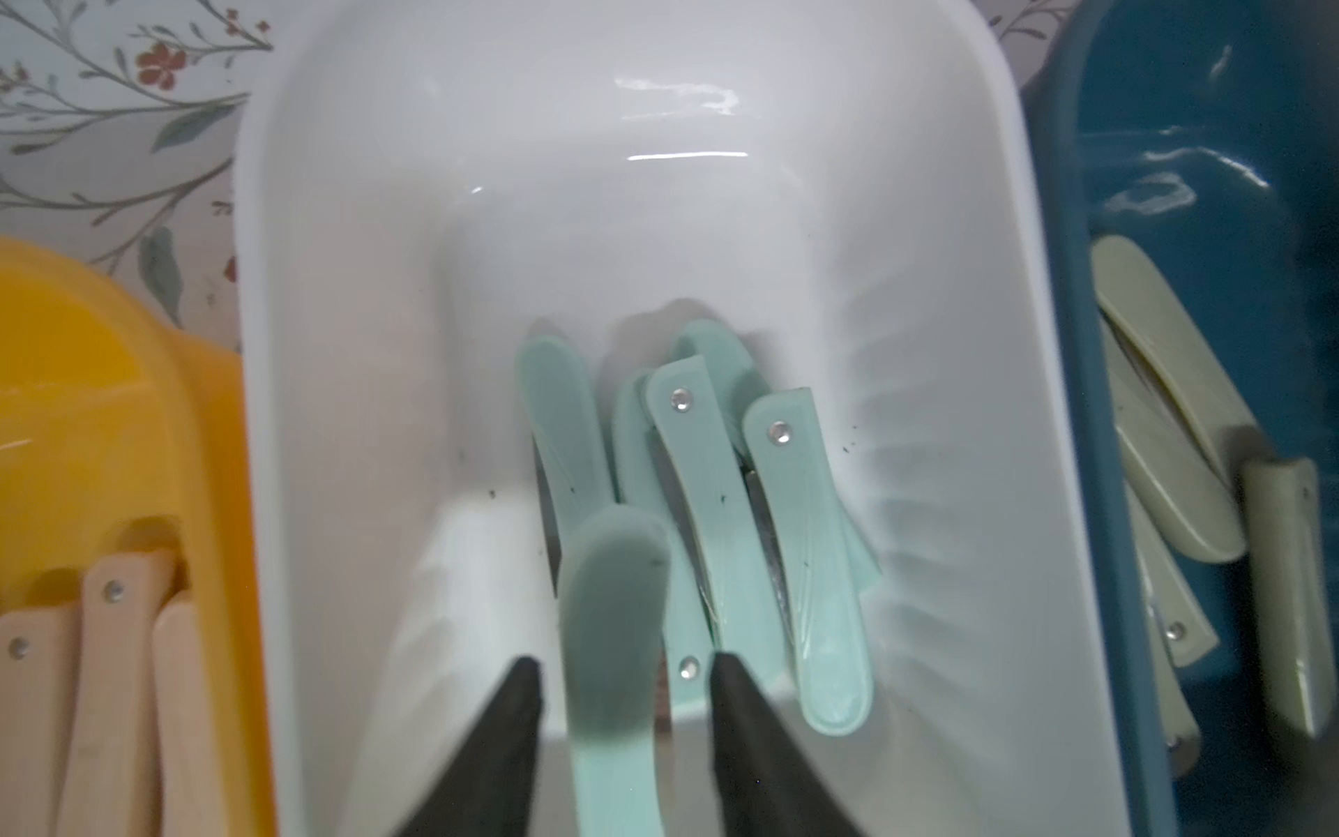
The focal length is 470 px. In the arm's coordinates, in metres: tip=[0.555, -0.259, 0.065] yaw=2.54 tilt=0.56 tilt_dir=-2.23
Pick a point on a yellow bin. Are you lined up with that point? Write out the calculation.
Yellow bin: at (123, 431)
Spot straight below the gripper: (632, 609)
Error right in the image ≈ -0.159 m
Error up in the image ≈ 0.050 m
Image right, in the arm's axes = (cos(yaw), sin(yaw)) = (cos(2.54), sin(2.54)) = (-0.824, 0.566)
Image up, in the arm's axes = (-sin(yaw), cos(yaw)) = (-0.566, -0.824)
Move = error right * image right + error up * image up = -0.159 * (-0.824, 0.566) + 0.050 * (-0.566, -0.824) = (0.103, -0.131) m
Target = tip + move = (0.555, -0.259) + (0.103, -0.131) = (0.658, -0.390) m
Distance to move = sqrt(0.103^2 + (-0.131)^2) = 0.167 m
Lined up (within 0.02 m)? 0.167 >= 0.02, so no
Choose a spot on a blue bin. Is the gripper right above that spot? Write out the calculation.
Blue bin: at (1183, 97)
Spot straight below the gripper: (632, 609)
Error right in the image ≈ 0.165 m
Error up in the image ≈ 0.143 m
Image right, in the arm's axes = (cos(yaw), sin(yaw)) = (cos(2.54), sin(2.54)) = (-0.824, 0.566)
Image up, in the arm's axes = (-sin(yaw), cos(yaw)) = (-0.566, -0.824)
Move = error right * image right + error up * image up = 0.165 * (-0.824, 0.566) + 0.143 * (-0.566, -0.824) = (-0.217, -0.024) m
Target = tip + move = (0.555, -0.259) + (-0.217, -0.024) = (0.338, -0.283) m
Distance to move = sqrt((-0.217)^2 + (-0.024)^2) = 0.218 m
Lined up (within 0.02 m)? 0.218 >= 0.02, so no
